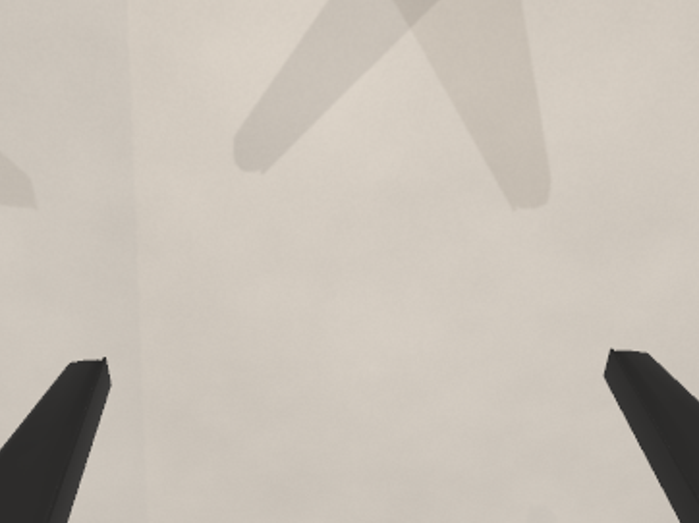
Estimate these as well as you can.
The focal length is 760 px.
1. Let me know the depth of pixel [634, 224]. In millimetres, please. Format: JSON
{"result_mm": 180}
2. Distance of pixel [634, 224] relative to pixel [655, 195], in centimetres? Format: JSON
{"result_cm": 0.8}
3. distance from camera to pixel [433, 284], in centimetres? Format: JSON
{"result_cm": 18.6}
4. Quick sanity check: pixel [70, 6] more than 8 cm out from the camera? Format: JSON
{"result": true}
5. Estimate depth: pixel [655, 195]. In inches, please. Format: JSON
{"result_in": 6.9}
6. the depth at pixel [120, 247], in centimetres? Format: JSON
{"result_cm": 17.7}
